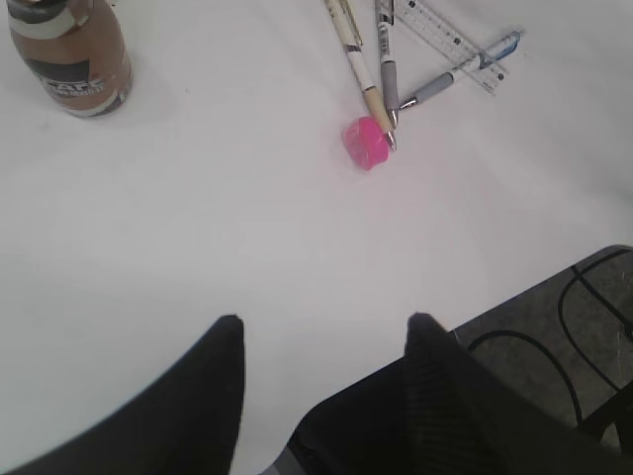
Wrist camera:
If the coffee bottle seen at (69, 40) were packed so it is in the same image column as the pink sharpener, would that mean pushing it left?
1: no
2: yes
1: no
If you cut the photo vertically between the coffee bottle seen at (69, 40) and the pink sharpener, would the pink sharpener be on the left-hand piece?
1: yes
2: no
2: no
